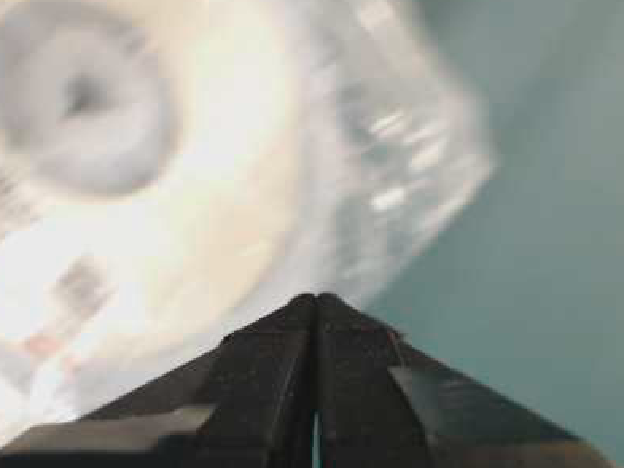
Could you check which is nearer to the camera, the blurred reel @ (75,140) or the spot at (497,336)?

blurred reel @ (75,140)

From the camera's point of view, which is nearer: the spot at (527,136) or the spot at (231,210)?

spot at (231,210)

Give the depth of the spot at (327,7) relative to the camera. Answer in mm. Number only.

360

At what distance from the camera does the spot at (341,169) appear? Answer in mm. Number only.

352

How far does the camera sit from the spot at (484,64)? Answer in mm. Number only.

410

